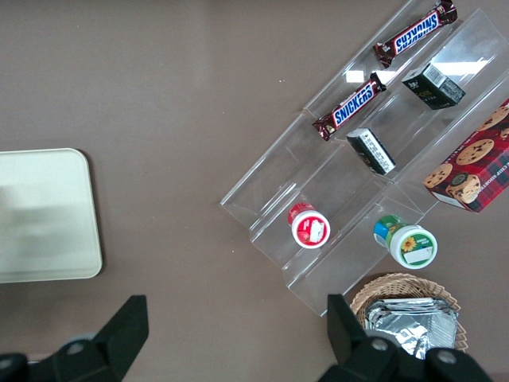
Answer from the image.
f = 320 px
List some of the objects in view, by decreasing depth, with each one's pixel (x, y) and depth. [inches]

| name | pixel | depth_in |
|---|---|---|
| wicker basket | [390, 286] | 23.9 |
| clear acrylic display rack | [299, 165] | 23.4 |
| chocolate bar | [328, 123] | 19.4 |
| small black box | [433, 87] | 17.4 |
| small black box | [370, 149] | 17.3 |
| white green lidded jar | [413, 246] | 15.2 |

